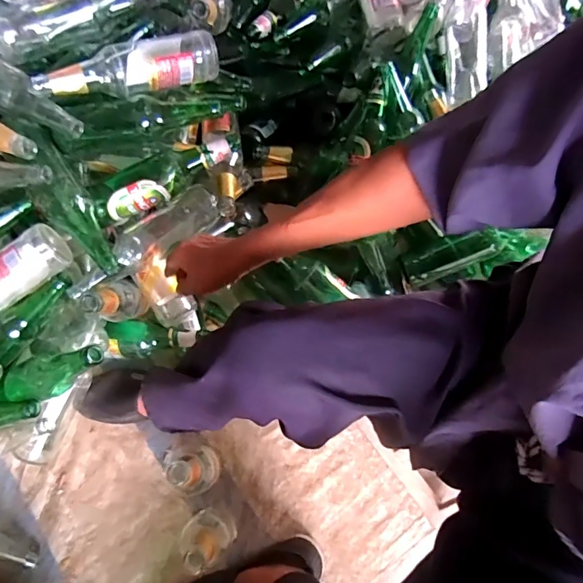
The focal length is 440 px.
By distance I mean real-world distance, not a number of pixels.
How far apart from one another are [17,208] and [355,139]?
556 millimetres

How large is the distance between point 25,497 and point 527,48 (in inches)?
49.40

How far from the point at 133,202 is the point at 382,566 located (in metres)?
0.701

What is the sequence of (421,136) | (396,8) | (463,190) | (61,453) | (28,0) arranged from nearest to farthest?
(463,190), (421,136), (28,0), (61,453), (396,8)

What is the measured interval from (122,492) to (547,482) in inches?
24.58

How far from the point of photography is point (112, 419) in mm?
710

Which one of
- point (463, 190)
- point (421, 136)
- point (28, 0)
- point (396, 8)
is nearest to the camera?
point (463, 190)

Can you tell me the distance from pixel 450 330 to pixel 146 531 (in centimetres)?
58.6

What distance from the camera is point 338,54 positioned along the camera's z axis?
0.833m

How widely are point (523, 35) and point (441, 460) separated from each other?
2.857ft

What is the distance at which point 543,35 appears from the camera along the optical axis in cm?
92.6

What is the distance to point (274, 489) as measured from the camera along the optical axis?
0.726m

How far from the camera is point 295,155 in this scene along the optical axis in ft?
2.751

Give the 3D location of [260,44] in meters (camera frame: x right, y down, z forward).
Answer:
(-0.064, -0.473, 0.847)

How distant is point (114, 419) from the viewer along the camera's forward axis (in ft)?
2.328

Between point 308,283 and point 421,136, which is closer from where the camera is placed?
point 421,136

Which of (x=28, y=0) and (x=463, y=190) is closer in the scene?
(x=463, y=190)

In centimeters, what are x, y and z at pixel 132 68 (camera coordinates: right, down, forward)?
(-23.1, -32.2, 62.2)

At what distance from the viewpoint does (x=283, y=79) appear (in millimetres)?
835

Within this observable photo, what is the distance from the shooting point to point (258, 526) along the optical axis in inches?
28.03

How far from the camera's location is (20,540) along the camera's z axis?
0.642 meters

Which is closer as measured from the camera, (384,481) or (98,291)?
(98,291)

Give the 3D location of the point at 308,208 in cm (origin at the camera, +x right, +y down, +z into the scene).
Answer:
(1.5, -8.3, 44.6)
